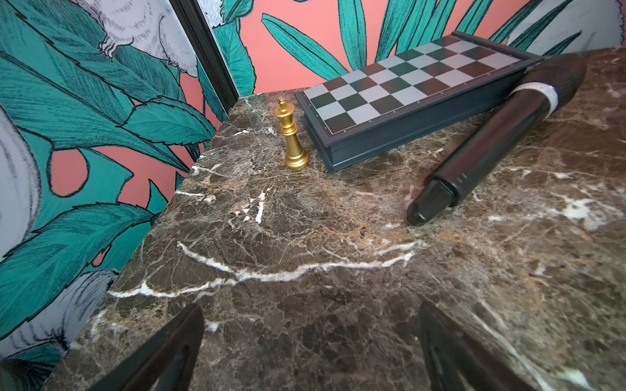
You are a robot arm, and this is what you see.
jaw tips to the checkered chessboard case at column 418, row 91 forward along the approach axis (cm): 20.2
Gripper-view vertical move to the checkered chessboard case: up
end effector lateral offset to the checkered chessboard case (cm): 12.4 right
